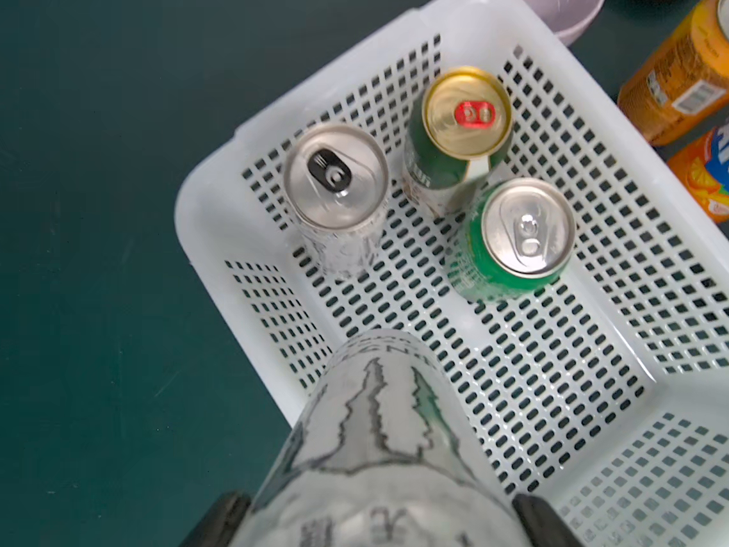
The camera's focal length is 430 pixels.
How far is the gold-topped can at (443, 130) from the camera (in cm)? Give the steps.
Actual span ≈ 5.9 cm
Edge pixels: (414, 107), (492, 170)
Apparent span = √((492 - 414)² + (170 - 107)²) = 100 px
Depth = focal length × actual span / apparent span = 430 × 5.9 / 100 = 25.4 cm
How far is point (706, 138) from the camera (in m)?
0.31
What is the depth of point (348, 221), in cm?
21.0
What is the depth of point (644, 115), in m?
0.34
